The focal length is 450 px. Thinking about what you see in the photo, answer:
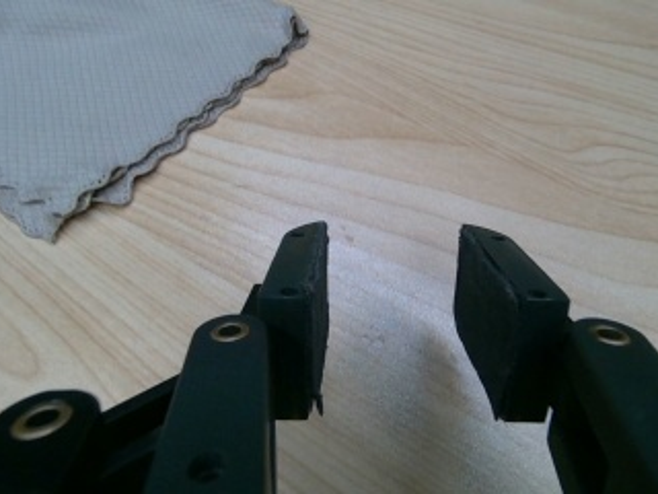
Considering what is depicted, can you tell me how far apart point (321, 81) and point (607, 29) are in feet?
0.42

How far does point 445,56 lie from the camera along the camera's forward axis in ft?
0.59

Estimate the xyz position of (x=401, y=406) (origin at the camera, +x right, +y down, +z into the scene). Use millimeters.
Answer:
(18, 40, 110)

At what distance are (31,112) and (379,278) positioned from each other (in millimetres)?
150

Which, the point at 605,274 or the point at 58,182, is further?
the point at 58,182

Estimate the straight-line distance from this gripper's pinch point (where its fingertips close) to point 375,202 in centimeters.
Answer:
3.9

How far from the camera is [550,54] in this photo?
0.18 metres

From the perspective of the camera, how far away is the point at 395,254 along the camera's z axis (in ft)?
0.44

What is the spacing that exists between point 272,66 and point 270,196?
0.07 meters

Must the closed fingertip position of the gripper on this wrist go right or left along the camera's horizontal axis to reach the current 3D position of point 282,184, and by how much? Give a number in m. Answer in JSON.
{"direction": "left", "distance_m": 0.031}

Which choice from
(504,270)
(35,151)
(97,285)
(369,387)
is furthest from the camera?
(35,151)

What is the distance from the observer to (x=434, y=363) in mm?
115

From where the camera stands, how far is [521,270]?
0.248 feet

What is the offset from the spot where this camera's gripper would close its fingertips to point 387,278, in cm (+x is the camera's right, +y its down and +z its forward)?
(0.1, 0.3, 1.8)

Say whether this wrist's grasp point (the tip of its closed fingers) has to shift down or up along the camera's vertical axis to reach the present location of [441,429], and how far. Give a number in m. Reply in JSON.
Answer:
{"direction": "down", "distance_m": 0.038}

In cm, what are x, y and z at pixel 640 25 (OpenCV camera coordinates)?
(13.7, -9.7, 18.6)

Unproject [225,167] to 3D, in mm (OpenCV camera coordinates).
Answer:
(-35, -27, 157)

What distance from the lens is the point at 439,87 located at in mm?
172

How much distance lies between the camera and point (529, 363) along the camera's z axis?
70mm

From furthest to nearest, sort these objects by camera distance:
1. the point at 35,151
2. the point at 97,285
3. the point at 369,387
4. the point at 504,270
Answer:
the point at 35,151
the point at 97,285
the point at 369,387
the point at 504,270

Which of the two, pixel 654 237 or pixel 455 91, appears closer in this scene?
pixel 654 237

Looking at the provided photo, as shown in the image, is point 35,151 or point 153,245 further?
point 35,151

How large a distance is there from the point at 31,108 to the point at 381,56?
139 mm

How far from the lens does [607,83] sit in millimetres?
168

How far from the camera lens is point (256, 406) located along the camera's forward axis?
5.4 centimetres

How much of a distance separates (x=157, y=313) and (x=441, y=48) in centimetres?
15.1

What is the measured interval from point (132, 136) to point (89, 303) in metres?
0.07
